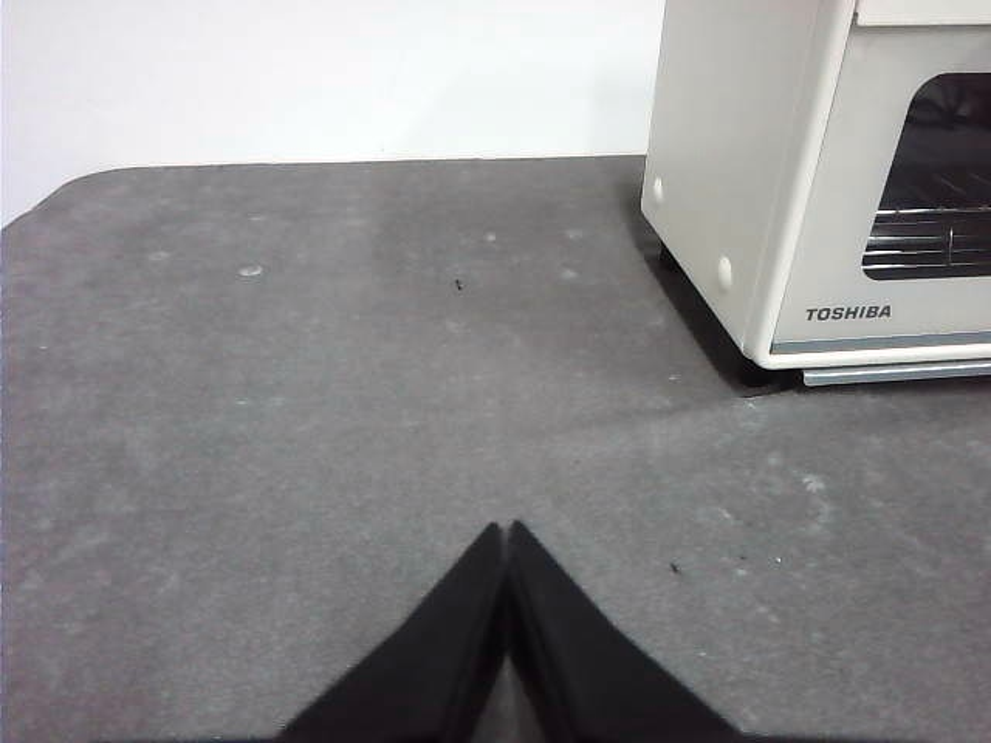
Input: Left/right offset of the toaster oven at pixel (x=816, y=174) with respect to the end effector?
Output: Should be 13cm to the right.
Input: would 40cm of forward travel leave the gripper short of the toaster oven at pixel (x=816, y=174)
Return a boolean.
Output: false
